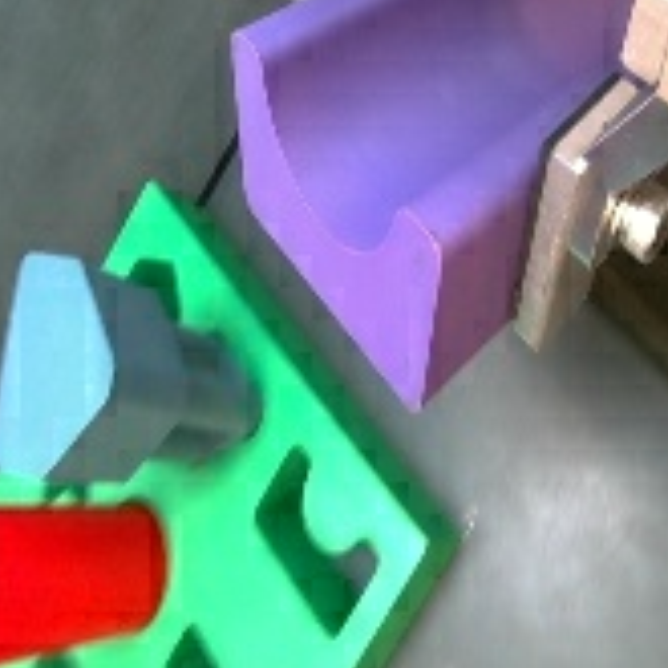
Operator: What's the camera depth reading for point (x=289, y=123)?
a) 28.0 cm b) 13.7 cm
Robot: b) 13.7 cm
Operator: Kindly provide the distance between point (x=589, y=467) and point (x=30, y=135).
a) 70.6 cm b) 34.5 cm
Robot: b) 34.5 cm
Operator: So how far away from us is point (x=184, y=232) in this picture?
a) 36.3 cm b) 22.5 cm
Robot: a) 36.3 cm
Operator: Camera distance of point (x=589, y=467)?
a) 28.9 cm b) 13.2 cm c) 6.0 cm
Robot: a) 28.9 cm
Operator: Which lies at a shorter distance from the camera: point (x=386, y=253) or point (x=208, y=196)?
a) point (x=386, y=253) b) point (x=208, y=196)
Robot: a) point (x=386, y=253)
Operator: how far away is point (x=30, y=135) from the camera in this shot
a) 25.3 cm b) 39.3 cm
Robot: b) 39.3 cm
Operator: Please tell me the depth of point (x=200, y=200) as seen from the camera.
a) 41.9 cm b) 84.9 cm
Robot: a) 41.9 cm
